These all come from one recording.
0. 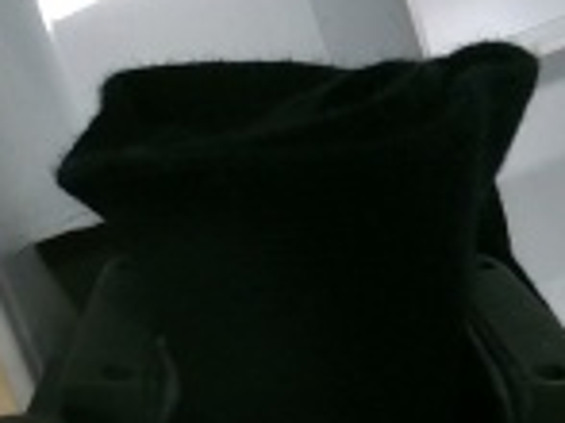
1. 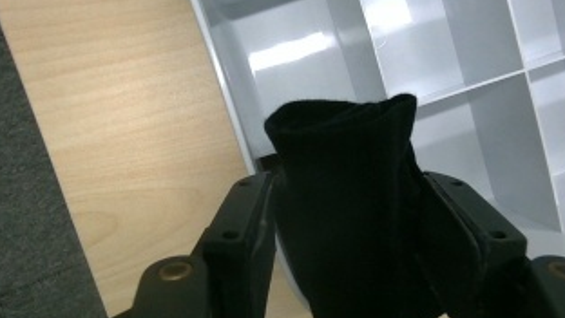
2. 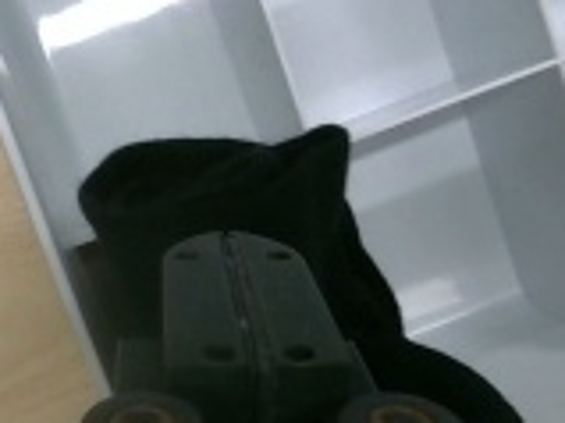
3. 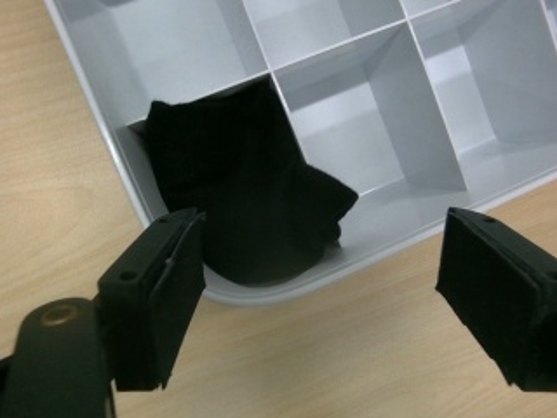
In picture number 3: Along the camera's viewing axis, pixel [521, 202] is 0.229 meters out.
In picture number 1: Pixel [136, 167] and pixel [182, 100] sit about 0.043 meters from each other.
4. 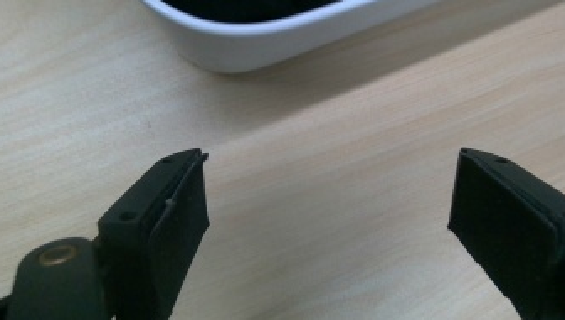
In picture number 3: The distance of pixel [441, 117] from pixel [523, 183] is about 0.041 meters.
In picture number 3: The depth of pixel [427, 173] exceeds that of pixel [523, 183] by 0.043 meters.
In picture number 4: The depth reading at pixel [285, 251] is 0.173 meters.
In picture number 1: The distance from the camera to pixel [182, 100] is 0.214 meters.
